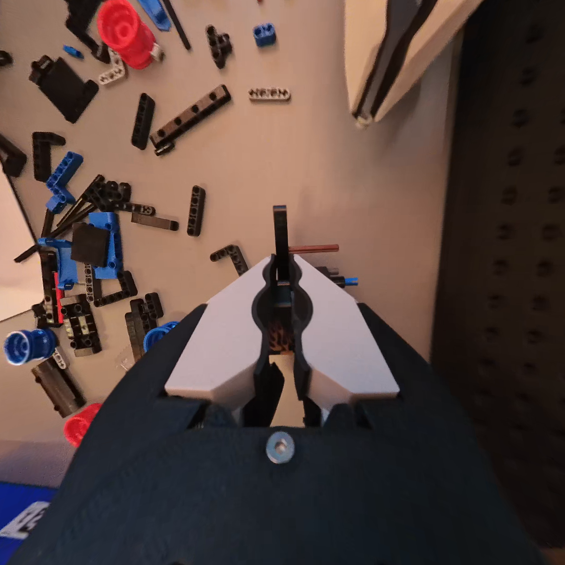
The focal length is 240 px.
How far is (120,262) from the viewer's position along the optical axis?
0.207m

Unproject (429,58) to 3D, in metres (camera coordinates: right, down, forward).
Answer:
(0.059, -0.090, 0.095)

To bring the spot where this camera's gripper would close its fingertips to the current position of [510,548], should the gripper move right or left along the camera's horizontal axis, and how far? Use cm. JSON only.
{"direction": "right", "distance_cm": 3.8}

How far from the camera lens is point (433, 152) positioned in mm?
163

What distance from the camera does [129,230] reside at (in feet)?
0.671

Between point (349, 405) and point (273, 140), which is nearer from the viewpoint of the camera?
point (349, 405)

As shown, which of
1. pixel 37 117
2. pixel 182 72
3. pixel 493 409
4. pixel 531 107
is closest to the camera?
pixel 531 107

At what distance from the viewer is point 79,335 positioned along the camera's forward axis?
221 mm

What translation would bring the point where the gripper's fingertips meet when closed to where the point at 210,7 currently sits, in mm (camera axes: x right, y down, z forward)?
(-53, -185, 21)

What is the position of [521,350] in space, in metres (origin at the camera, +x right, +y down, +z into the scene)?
(0.154, 0.043, 0.152)

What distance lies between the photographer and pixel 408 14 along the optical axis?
0.511 feet

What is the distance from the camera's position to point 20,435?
25.0 centimetres

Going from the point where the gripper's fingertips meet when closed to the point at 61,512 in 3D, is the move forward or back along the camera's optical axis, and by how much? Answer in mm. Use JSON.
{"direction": "back", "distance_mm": 108}

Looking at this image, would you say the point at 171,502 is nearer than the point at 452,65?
Yes

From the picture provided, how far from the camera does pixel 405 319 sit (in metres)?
0.180

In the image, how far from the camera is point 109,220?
0.648ft

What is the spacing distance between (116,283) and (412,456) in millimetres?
243

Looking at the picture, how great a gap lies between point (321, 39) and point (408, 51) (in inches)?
4.40

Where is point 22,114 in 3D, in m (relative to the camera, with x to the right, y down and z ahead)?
(-0.225, -0.146, 0.206)

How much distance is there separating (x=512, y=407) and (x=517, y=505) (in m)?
0.072

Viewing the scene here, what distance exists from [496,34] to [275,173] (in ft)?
0.490

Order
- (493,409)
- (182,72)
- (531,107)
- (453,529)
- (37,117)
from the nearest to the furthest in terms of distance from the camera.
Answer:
(453,529) < (531,107) < (493,409) < (182,72) < (37,117)

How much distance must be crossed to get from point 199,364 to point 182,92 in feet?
0.696

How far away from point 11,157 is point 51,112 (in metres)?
0.052

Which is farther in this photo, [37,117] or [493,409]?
[37,117]

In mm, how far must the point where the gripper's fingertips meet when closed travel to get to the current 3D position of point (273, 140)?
95

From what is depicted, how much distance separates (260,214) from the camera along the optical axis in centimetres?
18.7
